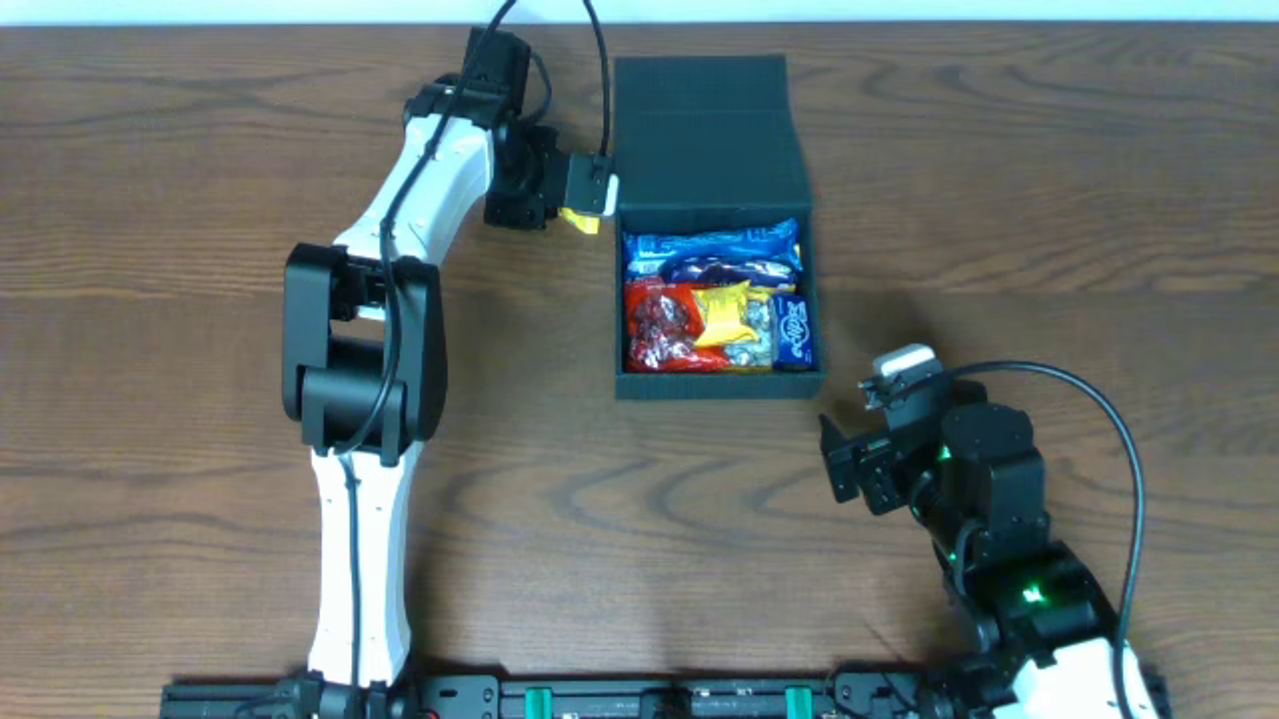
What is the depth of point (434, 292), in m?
0.582
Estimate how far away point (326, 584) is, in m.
0.648
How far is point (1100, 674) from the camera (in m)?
0.538
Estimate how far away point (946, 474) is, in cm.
62.0
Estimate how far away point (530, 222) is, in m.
0.897
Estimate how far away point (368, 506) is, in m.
0.623
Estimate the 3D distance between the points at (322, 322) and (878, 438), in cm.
42.3
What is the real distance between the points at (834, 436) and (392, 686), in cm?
39.4
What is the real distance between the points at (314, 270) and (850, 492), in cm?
45.5
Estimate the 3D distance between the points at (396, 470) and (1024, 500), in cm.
41.3
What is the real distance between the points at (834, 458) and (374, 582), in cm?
36.2
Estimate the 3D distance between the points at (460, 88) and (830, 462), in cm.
44.3
